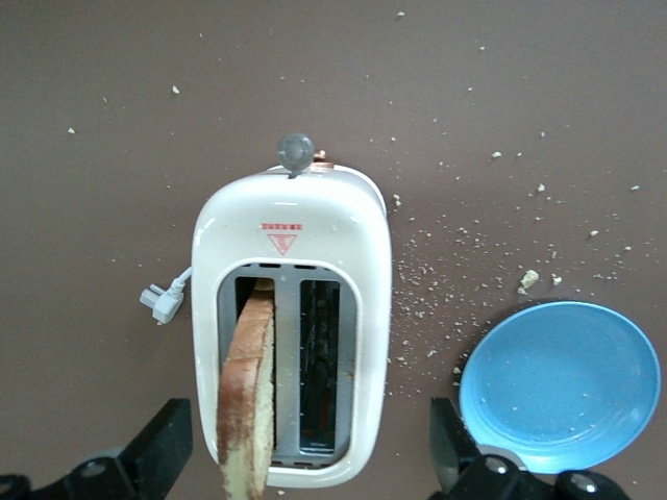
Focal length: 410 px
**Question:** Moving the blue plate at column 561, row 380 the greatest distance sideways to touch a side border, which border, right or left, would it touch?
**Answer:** left

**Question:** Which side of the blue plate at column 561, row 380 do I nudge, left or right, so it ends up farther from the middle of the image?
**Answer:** left

